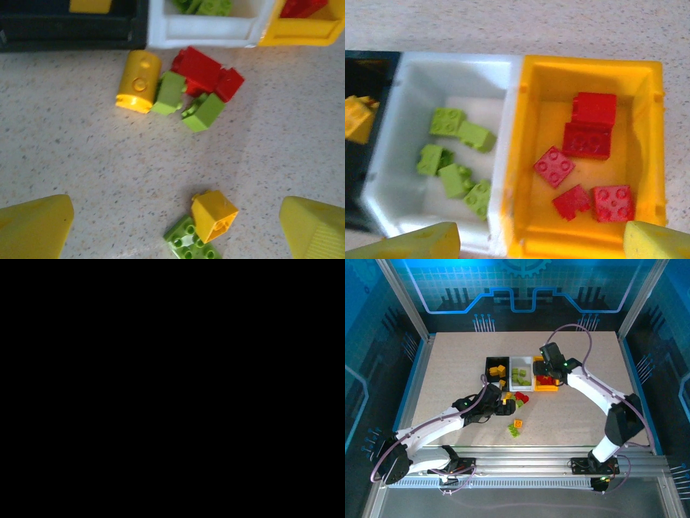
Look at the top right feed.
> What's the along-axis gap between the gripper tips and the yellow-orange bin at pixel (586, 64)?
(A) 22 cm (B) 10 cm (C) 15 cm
(C) 15 cm
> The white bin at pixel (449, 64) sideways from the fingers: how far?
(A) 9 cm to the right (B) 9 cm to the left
(B) 9 cm to the left
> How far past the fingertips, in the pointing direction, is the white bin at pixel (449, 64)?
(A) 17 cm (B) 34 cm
(A) 17 cm
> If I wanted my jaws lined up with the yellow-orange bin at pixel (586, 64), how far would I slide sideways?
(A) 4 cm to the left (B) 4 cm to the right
(B) 4 cm to the right
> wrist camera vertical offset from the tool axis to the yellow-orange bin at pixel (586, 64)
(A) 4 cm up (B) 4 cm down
(A) 4 cm up
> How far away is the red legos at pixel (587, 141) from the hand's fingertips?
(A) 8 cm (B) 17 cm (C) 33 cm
(B) 17 cm
